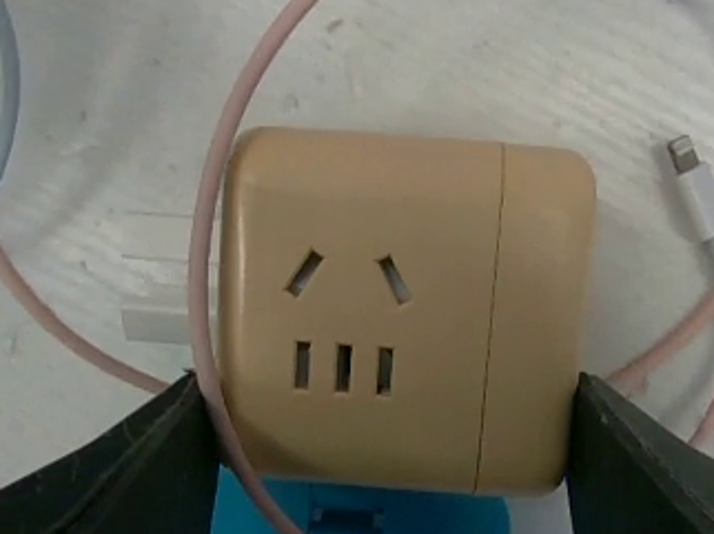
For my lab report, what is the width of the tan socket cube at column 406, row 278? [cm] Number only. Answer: 5.3
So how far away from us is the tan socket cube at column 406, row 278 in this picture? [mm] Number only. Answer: 128
